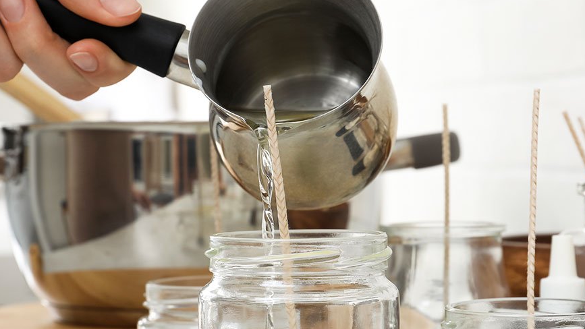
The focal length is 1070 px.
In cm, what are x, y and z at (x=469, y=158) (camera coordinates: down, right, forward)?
(-1, 23, 139)

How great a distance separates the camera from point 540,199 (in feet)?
4.07

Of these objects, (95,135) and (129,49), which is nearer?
(129,49)

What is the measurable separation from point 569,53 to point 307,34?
1.88ft

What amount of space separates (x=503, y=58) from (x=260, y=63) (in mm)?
664

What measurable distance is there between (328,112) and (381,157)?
68 mm

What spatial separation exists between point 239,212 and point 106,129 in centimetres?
14

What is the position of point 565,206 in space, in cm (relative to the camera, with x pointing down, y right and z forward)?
(5, 30, 118)

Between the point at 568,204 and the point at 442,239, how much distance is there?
0.42m

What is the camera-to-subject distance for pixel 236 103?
688 mm

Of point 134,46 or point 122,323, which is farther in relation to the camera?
point 122,323

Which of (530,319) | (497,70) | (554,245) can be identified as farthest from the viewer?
(497,70)

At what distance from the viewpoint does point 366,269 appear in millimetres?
613

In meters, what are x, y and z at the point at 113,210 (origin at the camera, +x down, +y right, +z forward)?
(0.04, -0.16, 0.95)

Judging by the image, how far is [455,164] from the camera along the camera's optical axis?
142cm

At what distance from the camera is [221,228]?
0.92m

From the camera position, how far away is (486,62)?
1336 millimetres

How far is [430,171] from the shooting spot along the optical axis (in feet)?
4.92

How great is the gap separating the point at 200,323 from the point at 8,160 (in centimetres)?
43

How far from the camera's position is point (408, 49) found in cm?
152

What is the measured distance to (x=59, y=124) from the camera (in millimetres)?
940

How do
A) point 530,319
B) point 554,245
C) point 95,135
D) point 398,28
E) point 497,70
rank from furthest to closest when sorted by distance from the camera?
point 398,28
point 497,70
point 95,135
point 554,245
point 530,319

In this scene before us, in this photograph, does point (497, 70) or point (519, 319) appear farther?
point (497, 70)
